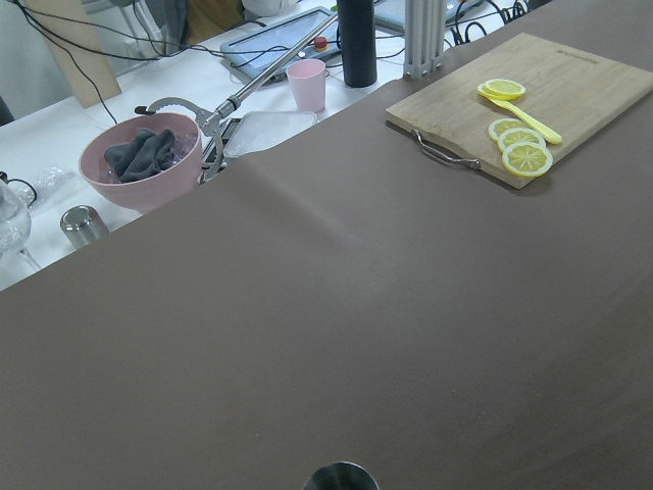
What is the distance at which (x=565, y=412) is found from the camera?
0.392m

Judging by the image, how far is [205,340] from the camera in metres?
0.485

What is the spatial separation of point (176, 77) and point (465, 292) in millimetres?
935

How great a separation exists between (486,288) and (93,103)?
3.246 feet

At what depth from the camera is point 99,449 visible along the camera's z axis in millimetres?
419

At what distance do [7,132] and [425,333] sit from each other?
1062mm

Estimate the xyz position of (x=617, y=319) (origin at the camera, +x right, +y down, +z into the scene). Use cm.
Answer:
(27.3, 6.7, 44.4)

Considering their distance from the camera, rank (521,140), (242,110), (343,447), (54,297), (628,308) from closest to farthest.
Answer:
(343,447) → (628,308) → (54,297) → (521,140) → (242,110)

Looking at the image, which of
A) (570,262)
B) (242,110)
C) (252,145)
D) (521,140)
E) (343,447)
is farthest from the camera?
(242,110)

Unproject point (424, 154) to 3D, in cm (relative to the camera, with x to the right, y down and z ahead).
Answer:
(13.3, -12.7, 64.8)

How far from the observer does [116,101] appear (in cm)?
108.4

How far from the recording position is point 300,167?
0.663 m

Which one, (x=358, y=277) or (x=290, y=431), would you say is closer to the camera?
(x=290, y=431)

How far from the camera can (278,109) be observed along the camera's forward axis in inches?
38.24

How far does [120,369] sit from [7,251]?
28.3 cm

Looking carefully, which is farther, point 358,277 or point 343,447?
point 358,277

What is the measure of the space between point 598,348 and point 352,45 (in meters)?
0.724

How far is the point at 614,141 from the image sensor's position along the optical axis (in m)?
0.621

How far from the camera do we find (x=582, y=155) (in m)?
0.608

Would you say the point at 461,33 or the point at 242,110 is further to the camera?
the point at 461,33

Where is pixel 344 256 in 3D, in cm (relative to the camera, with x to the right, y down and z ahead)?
(2.0, 1.0, 54.0)

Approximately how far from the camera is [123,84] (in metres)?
1.139

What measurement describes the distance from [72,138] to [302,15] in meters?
0.629
